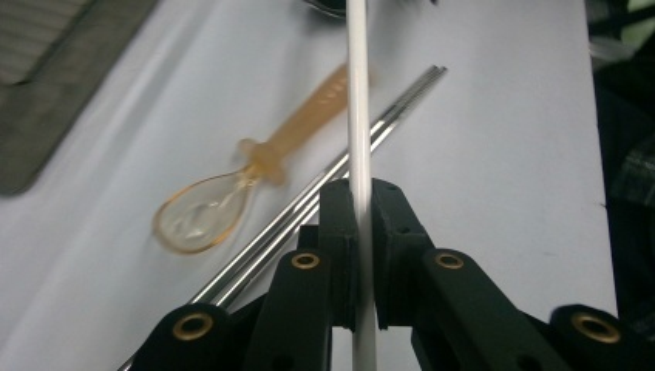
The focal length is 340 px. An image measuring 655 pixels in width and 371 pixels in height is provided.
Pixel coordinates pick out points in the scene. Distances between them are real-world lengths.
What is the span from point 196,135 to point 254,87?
4.0cm

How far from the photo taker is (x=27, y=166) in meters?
0.143

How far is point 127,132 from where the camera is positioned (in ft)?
0.533

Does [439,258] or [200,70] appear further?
[200,70]

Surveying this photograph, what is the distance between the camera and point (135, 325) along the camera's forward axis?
13.1 centimetres

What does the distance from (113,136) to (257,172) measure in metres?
0.074

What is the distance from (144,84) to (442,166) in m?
0.160

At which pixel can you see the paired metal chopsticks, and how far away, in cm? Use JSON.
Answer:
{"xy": [309, 206], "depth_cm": 15.6}

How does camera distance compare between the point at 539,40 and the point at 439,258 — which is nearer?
the point at 439,258

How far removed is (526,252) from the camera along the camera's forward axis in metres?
0.156

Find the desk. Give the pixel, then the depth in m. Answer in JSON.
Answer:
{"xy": [501, 155], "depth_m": 0.176}

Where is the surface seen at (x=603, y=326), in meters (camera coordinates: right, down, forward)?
(0.045, 0.023, 0.055)

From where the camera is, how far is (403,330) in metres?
0.129

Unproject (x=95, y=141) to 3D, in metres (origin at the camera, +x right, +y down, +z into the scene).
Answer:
(-0.111, -0.021, 0.159)

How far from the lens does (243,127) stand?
0.169 meters

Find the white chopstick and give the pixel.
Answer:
(359, 116)

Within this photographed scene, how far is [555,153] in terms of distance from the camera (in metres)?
0.179

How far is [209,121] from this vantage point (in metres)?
0.169

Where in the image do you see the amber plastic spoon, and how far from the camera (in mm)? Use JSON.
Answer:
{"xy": [234, 195], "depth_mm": 150}

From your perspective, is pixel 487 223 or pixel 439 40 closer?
pixel 487 223

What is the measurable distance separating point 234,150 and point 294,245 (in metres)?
0.055
